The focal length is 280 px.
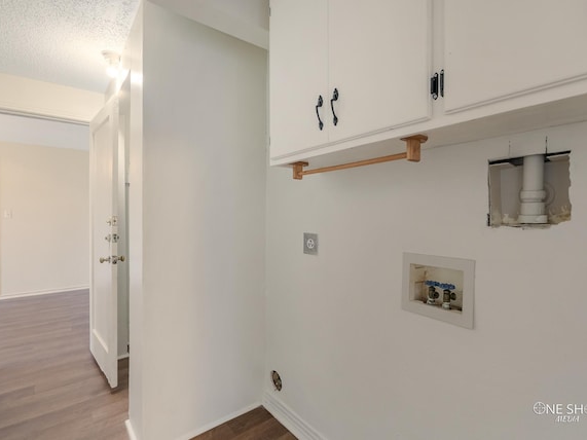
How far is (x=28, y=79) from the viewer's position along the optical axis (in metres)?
2.39

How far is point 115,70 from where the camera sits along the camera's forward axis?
2.15 meters

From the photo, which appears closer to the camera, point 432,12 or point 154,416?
point 432,12

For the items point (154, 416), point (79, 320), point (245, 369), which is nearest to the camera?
point (154, 416)

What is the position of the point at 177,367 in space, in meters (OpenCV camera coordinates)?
(-0.67, 0.85, 1.60)

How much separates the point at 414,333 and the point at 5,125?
5.08m

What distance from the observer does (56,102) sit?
2497 millimetres

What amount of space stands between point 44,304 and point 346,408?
4665 millimetres

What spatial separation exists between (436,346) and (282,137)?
107cm

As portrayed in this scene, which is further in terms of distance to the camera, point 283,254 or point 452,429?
point 283,254

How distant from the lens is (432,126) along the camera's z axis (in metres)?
0.81

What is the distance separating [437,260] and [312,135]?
0.69 m

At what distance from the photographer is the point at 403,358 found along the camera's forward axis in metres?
1.19

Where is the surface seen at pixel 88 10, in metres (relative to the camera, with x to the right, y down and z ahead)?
(-1.18, -1.21, 1.59)

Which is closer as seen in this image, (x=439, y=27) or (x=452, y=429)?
(x=439, y=27)

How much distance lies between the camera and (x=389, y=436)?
4.09 feet

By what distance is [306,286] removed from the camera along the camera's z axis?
1.65 meters

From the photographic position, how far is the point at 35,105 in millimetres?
2410

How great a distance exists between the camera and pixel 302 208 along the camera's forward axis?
168 cm

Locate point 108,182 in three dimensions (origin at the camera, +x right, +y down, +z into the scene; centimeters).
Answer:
(-145, -29, 217)

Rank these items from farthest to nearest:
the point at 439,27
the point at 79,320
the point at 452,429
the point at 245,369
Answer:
the point at 79,320, the point at 245,369, the point at 452,429, the point at 439,27

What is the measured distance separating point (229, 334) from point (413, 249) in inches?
50.2

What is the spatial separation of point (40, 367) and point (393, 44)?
346cm
